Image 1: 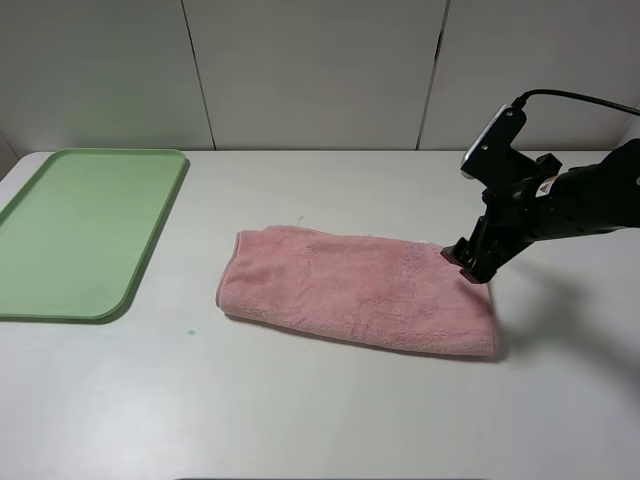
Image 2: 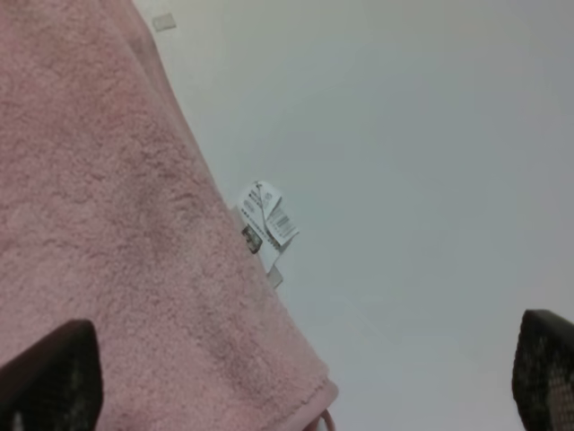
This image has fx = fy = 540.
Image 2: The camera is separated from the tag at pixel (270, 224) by 231 millimetres.
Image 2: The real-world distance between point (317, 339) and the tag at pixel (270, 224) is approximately 52 millimetres.
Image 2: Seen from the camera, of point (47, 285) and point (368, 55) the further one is point (368, 55).
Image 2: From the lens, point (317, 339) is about 227 millimetres away.
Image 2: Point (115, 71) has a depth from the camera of 197 millimetres.
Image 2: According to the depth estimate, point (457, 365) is 250 millimetres from the camera.
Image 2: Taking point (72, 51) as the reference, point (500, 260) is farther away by 81 millimetres.
